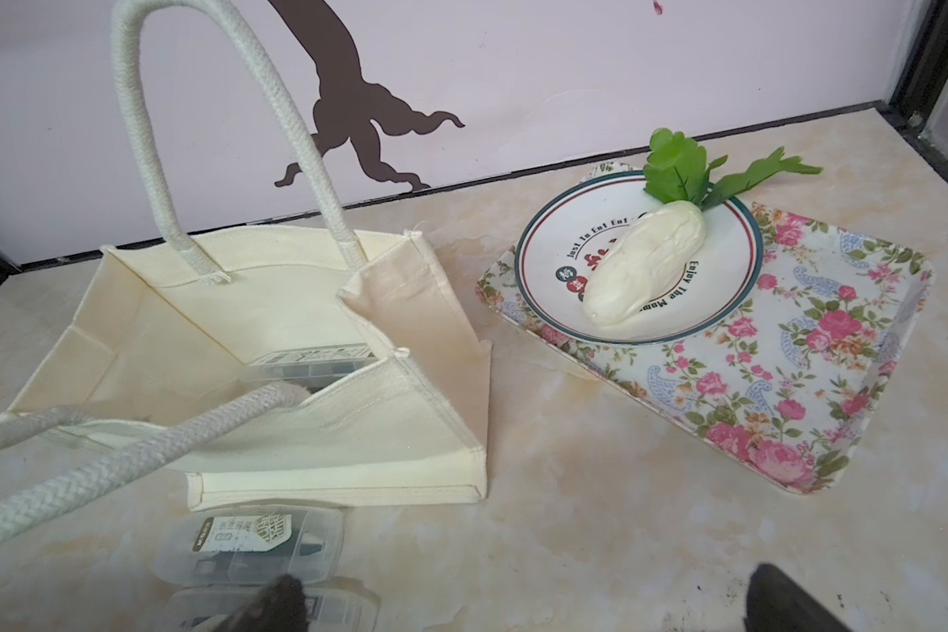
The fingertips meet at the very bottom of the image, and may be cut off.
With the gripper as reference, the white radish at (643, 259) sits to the right.
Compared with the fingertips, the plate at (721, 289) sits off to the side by 15 cm to the right.
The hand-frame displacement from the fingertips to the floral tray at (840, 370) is 21 cm to the right, 7 cm down and 21 cm forward.
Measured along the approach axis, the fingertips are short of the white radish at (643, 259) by 26 cm.
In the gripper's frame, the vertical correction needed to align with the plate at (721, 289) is 3 cm down.
